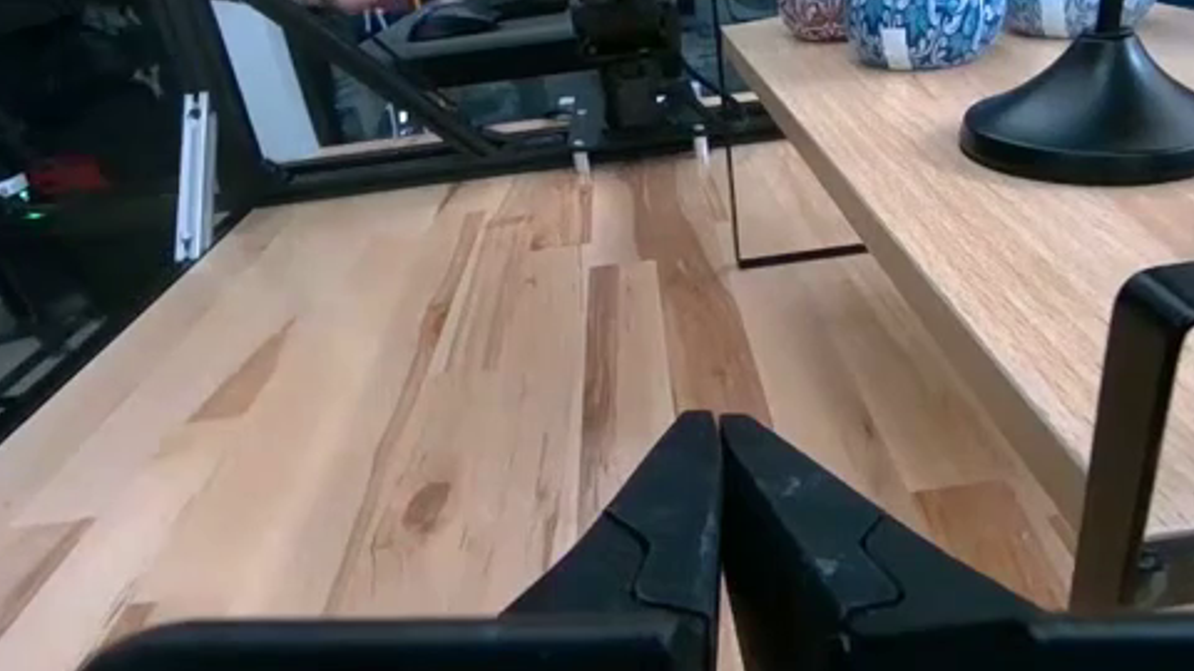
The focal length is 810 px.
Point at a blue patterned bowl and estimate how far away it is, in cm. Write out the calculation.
Position in the image: (926, 3)
Edges: (849, 12), (1003, 12)
Span in pixels = 1003 − 849 = 154 px
Actual span ≈ 6.2 cm
Depth = focal length × actual span / span in pixels = 810 × 6.2 / 154 = 32.6 cm
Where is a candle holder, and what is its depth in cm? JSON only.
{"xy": [1103, 125], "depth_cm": 19.8}
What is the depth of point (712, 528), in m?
0.072
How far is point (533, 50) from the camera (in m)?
1.068
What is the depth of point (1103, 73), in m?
0.205
